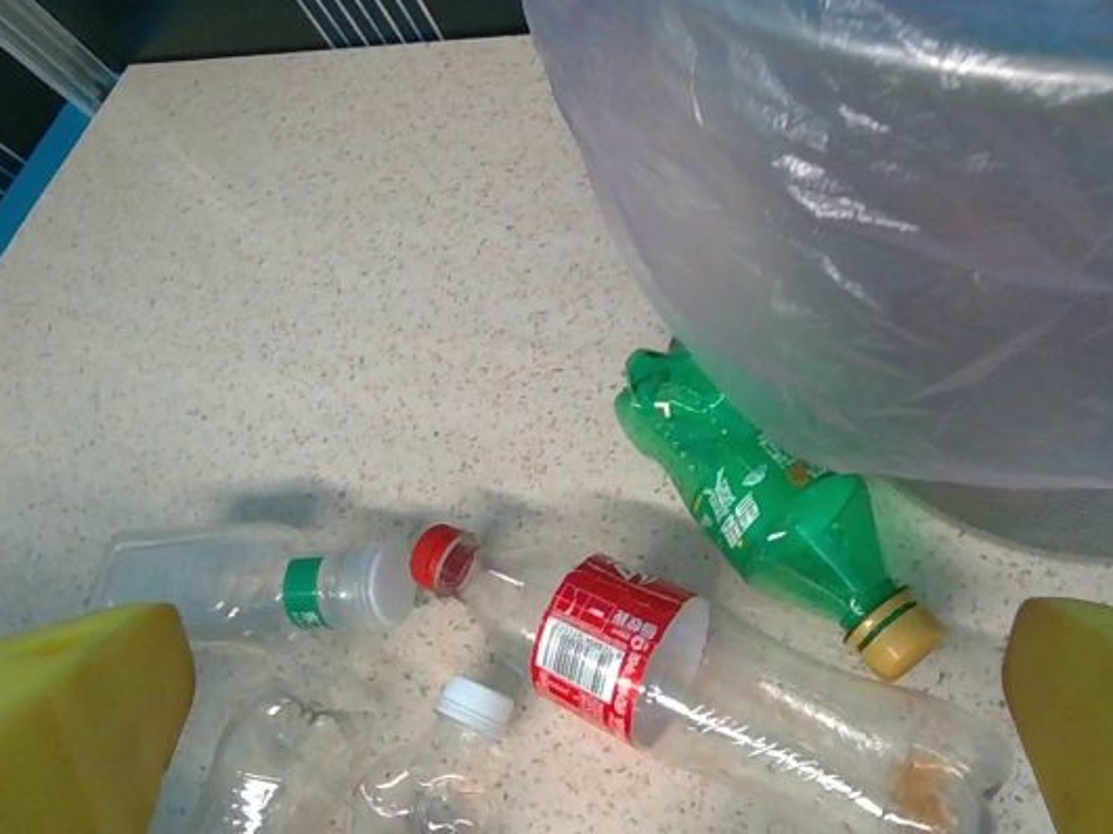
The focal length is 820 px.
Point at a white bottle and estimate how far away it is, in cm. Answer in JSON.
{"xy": [242, 581], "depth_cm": 38.3}
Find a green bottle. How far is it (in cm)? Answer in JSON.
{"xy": [793, 524], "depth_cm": 30.4}
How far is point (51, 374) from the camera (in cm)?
59.7
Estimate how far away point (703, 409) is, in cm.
34.0
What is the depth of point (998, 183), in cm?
10.8
